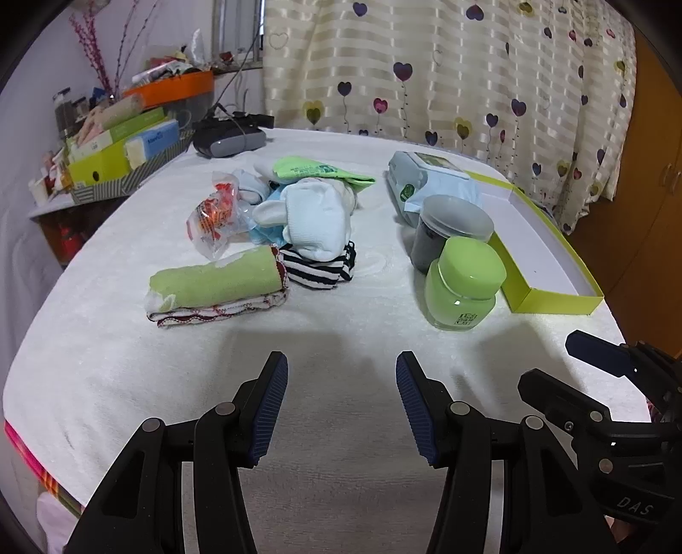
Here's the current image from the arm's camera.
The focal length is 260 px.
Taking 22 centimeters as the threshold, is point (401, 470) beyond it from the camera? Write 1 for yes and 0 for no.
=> 0
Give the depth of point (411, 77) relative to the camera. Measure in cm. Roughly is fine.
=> 56 centimeters
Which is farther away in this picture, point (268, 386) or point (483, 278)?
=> point (483, 278)
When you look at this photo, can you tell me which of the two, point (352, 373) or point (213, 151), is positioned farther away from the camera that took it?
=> point (213, 151)
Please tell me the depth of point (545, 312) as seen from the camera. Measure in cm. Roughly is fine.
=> 21 centimeters
